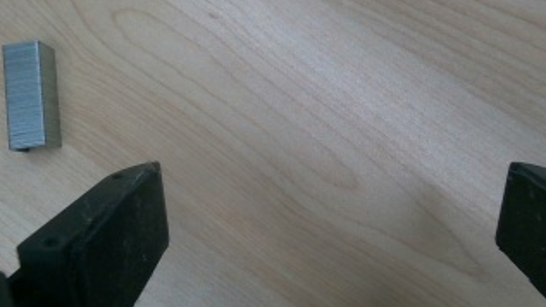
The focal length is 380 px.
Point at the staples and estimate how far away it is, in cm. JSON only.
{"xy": [30, 95], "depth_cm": 12.3}
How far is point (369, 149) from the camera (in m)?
0.125
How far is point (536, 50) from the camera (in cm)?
12.6
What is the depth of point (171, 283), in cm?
12.2
